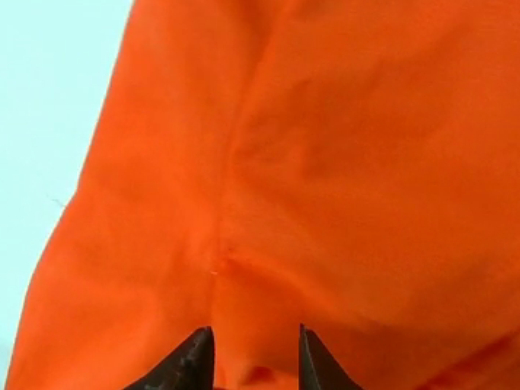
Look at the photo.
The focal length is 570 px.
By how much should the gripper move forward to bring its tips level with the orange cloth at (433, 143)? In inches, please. 2.3 inches
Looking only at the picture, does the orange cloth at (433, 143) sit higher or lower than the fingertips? Higher
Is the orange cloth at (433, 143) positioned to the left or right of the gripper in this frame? Right
